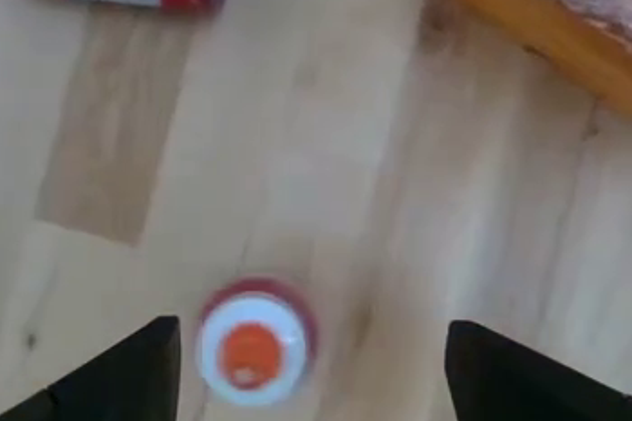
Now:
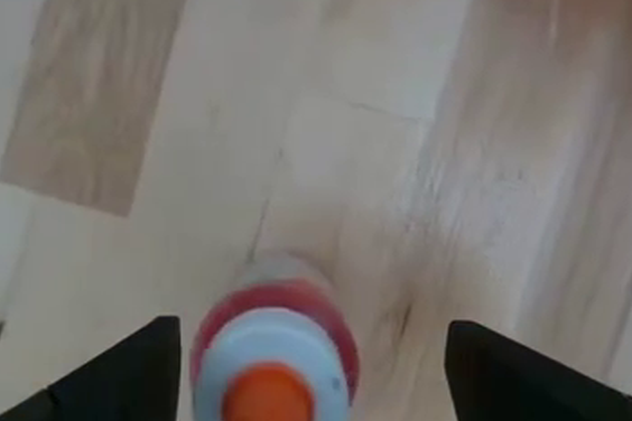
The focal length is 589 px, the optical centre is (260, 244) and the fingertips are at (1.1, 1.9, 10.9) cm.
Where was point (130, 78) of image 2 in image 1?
[142, 135]
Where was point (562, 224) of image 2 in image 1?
[486, 244]
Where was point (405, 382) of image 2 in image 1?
[366, 378]
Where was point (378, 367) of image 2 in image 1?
[344, 366]
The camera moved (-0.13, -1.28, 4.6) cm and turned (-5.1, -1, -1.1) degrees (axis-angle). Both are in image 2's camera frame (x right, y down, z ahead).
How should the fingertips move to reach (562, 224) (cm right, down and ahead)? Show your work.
In image 1: (486, 244)
Lens distortion: small
Corrected for the turn = (486, 244) rotated by (5.1, 1, 1.1) degrees = (499, 196)
Disparity in x = 499 − 562 = -63 px
Pixels from centre = 499 − 260 = 239 px
Depth = (focal length × move right − pixels from centre × move ahead) ÷ disparity = (589 × (-0.13) − 239 × 4.6) ÷ (-63) = (-76.57 − 1099.4) ÷ (-63) = -1175.97 ÷ (-63) = 18.7 cm
Right of the camera = (x − centre x) × depth ÷ focal length = (562 − 260) × 18.7 ÷ 589 = 9.6 cm
Down from the camera = (y − centre y) × depth ÷ focal length = (224 − 244) × 18.7 ÷ 589 = -0.6 cm
Offset = (right, down, depth) − fingertips = (9.6, -0.6, 18.7) − (1.1, 1.9, 10.9) = (8.5, -2.5, 7.8) cm
Would the fingertips close on that exact spot? no
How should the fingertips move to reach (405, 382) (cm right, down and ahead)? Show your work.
In image 1: (366, 378)
Lens distortion: small
Corrected for the turn = (366, 378) rotated by (5.1, 1, 1.1) degrees = (373, 326)
Disparity in y = 326 − 382 = -56 px
Pixels from centre = 326 − 244 = 82 px
Depth = (focal length × move down − pixels from centre × move ahead) ÷ disparity = (589 × (-1.28) − 82 × 4.6) ÷ (-56) = (-753.92 − 377.2) ÷ (-56) = -1131.12 ÷ (-56) = 20.2 cm
Right of the camera = (x − centre x) × depth ÷ focal length = (405 − 260) × 20.2 ÷ 589 = 5.0 cm
Down from the camera = (y − centre y) × depth ÷ focal length = (382 − 244) × 20.2 ÷ 589 = 4.7 cm
Offset = (right, down, depth) − fingertips = (5.0, 4.7, 20.2) − (1.1, 1.9, 10.9) = (3.9, 2.8, 9.3) cm
Would the fingertips close on that exact spot? no
